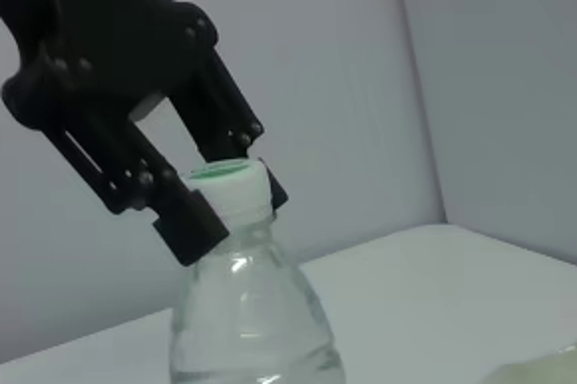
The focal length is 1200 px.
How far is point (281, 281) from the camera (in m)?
0.410
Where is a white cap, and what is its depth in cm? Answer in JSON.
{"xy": [235, 188], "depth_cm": 39.7}
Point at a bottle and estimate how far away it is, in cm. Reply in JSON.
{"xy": [257, 369], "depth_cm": 40.4}
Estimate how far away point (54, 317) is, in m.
0.859
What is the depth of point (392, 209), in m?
0.918
